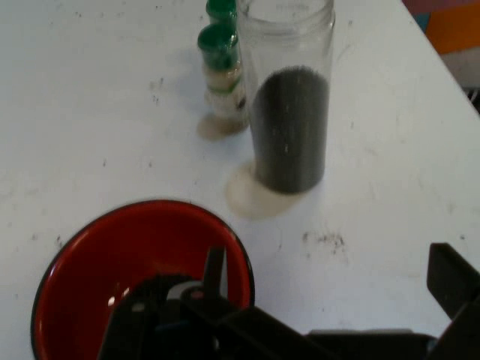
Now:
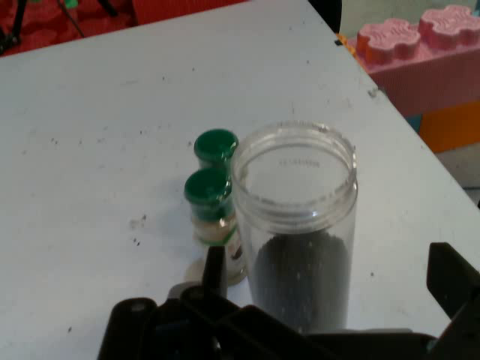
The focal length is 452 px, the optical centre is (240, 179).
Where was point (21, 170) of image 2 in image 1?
[50, 39]
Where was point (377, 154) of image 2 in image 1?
[370, 28]
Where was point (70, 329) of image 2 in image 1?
[104, 162]
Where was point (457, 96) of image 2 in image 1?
out of view
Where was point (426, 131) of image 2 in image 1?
[433, 31]
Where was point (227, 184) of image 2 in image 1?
[233, 36]
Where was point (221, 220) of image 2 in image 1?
[228, 70]
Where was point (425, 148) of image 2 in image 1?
[413, 23]
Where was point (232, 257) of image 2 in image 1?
[237, 106]
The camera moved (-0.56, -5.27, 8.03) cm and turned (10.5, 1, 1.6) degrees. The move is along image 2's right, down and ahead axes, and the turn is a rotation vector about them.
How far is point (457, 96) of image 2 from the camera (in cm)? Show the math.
In image 1: out of view, so can't triangulate
Depth ≈ 109.9 cm
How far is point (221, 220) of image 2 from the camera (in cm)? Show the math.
In image 1: (228, 70)
Lens distortion: small
Corrected for the turn = (228, 70) rotated by (-10.5, -1, -1.6) degrees = (219, 155)
Parallax in y = 155 - 220 = -65 px
Pixels from centre = 155 - 179 = -24 px
Depth = (focal length · move down - pixels from centre · move ahead) / parallax = (452 · (-5.27) - (-24) · 8.03) / (-65) = (-2382.04 - (-192.72)) / (-65) = -2189.32 / (-65) = 33.7 cm
